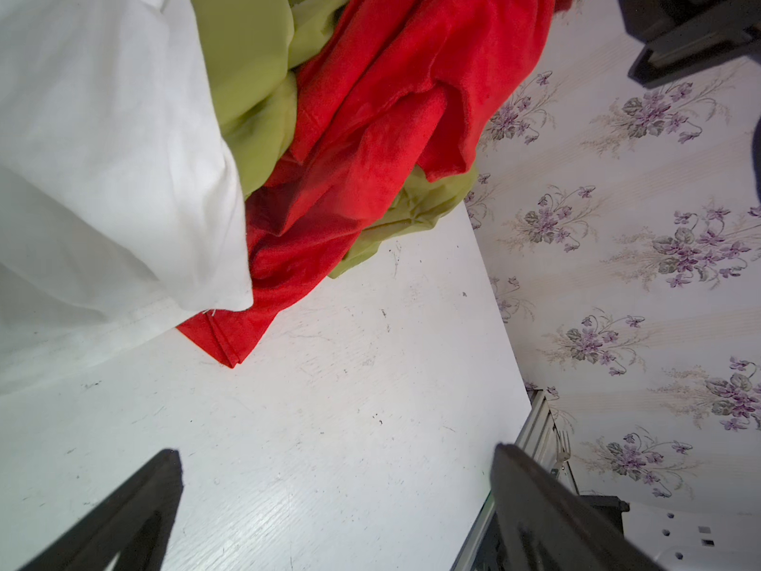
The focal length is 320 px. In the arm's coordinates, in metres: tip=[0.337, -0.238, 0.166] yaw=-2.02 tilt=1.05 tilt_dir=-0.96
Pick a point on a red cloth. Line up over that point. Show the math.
Red cloth: pixel (420, 66)
Going straight down, the gripper lands at: (174, 445)
Gap right in the image ≈ 0.038 m
Gap up in the image ≈ 0.172 m
Image right, in the arm's axes = (cos(yaw), sin(yaw)) = (cos(-2.02), sin(-2.02)) = (-0.434, -0.901)
Image up, in the arm's axes = (-sin(yaw), cos(yaw)) = (0.901, -0.434)
Move = gap right × image right + gap up × image up = 0.038 × (-0.434, -0.901) + 0.172 × (0.901, -0.434) = (0.138, -0.109) m
Target = tip + move = (0.337, -0.238) + (0.138, -0.109) = (0.475, -0.347) m
Length of the move = √(0.138² + (-0.109)²) = 0.176 m
Already lined up (within 0.02 m)? 0.176 ≥ 0.02, so no
